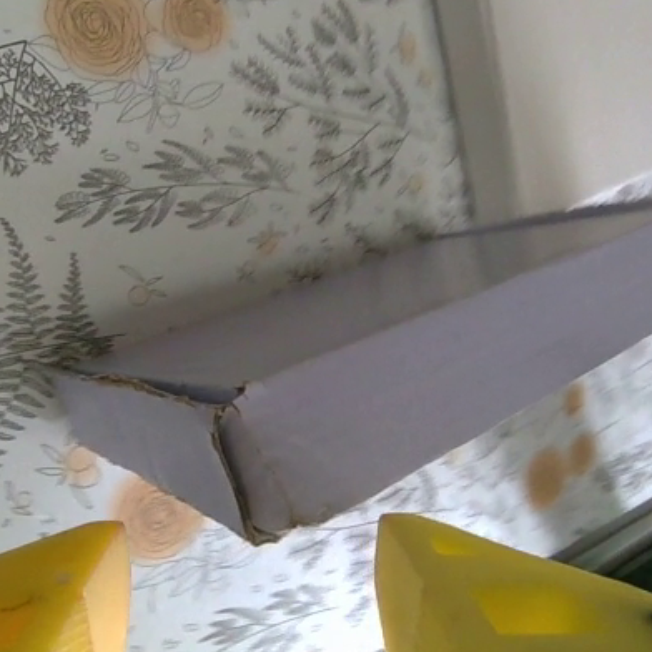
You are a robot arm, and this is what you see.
how far is the hand from the paper box located at column 281, row 409 at the finger tips
4.0 cm

